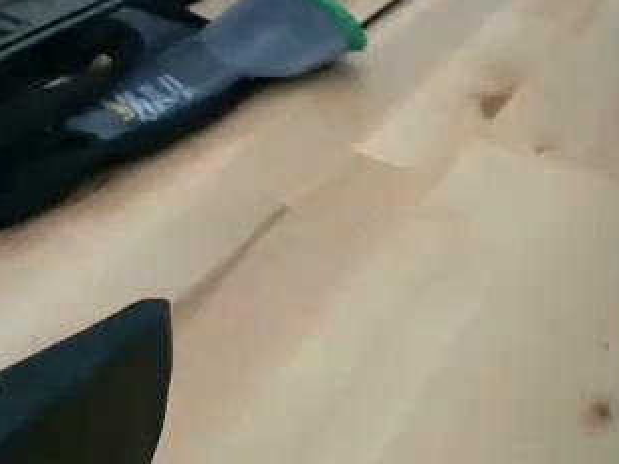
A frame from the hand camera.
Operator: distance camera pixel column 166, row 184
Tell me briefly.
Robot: About 28.8 cm.
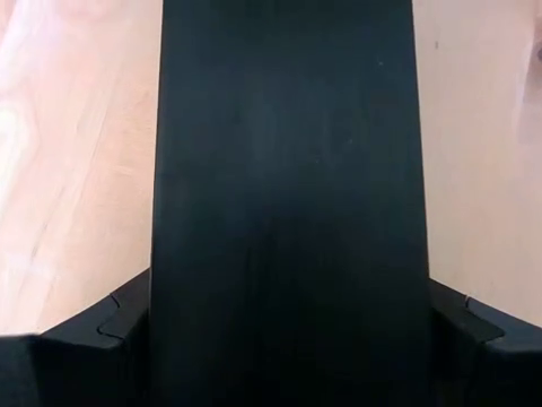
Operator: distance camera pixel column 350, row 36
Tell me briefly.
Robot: About 7.4 cm.
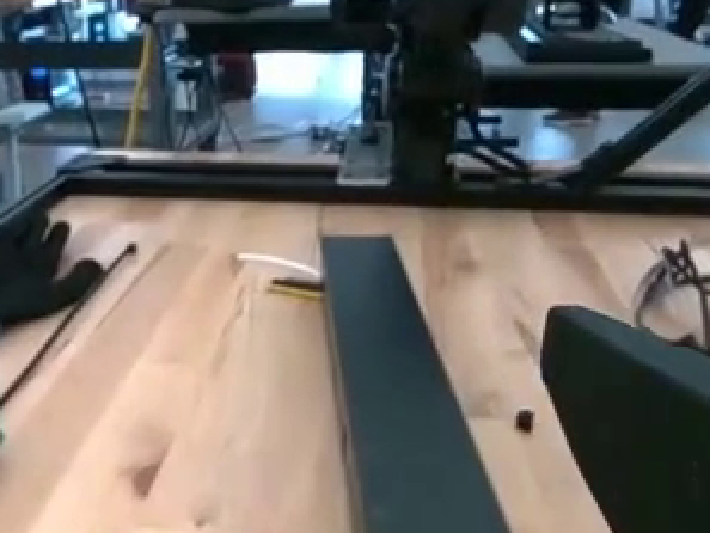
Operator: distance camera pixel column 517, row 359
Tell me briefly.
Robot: About 48.9 cm.
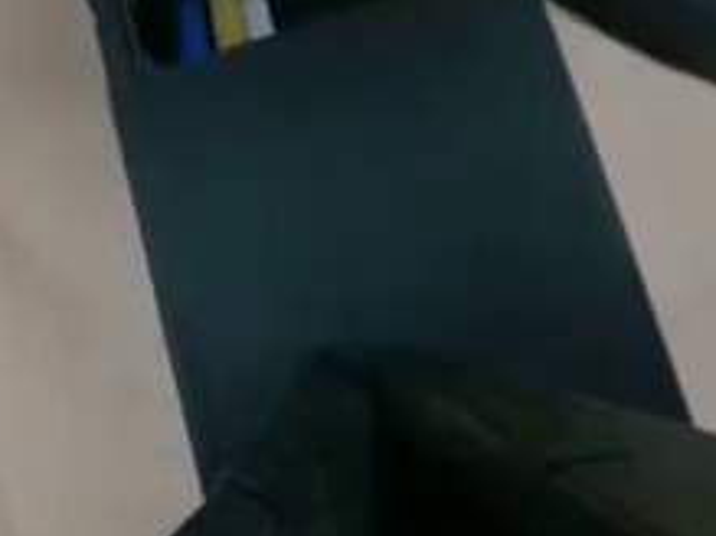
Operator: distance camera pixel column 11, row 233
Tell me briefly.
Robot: About 14.5 cm.
